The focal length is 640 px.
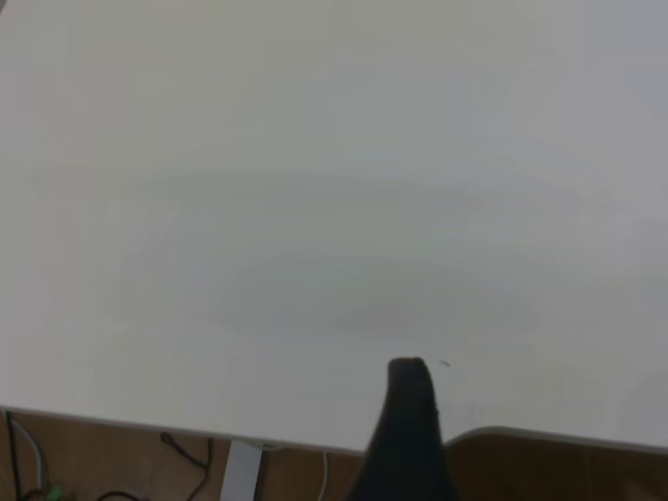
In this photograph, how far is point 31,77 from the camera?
0.487m

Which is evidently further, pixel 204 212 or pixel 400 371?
pixel 204 212

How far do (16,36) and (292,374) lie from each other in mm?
350

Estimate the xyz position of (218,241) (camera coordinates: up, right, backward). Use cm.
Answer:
(1.1, -8.2, -43.0)

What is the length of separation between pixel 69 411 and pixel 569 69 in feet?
1.283

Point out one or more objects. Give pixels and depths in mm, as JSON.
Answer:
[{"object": "table", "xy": [314, 209], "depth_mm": 439}]

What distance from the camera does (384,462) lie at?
9.0 centimetres

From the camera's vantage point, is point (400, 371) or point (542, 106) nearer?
point (400, 371)

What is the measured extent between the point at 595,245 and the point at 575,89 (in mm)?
108

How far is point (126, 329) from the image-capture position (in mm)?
405

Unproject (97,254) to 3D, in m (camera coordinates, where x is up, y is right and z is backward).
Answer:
(0.003, -0.162, -0.430)

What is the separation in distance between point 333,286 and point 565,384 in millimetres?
154

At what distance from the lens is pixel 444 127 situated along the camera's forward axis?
0.450 m

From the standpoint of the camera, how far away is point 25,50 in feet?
1.631

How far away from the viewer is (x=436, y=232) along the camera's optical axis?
0.432 metres

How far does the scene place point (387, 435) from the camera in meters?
0.097

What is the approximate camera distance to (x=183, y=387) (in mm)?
387
